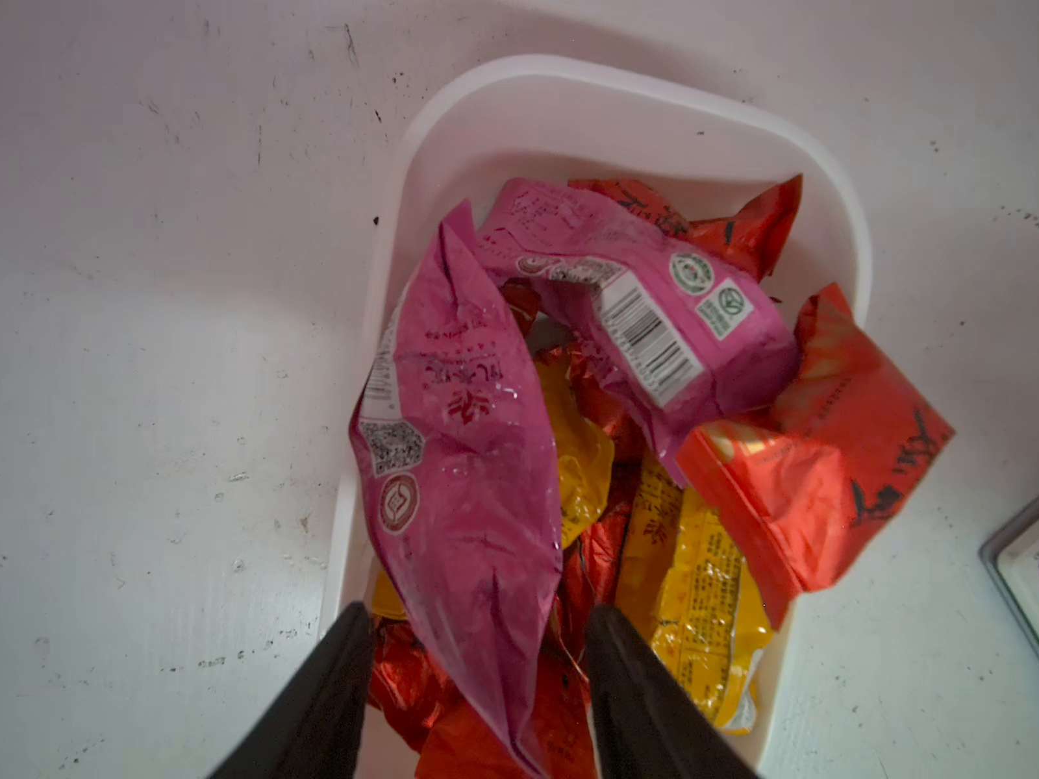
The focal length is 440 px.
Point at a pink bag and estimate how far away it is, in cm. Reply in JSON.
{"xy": [452, 436], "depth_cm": 10.7}
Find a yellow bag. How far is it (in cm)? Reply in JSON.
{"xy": [712, 634], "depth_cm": 13.7}
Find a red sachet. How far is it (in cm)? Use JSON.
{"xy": [807, 474], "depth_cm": 10.7}
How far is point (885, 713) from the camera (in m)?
0.23
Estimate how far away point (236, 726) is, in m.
0.20
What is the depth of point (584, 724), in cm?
14.4
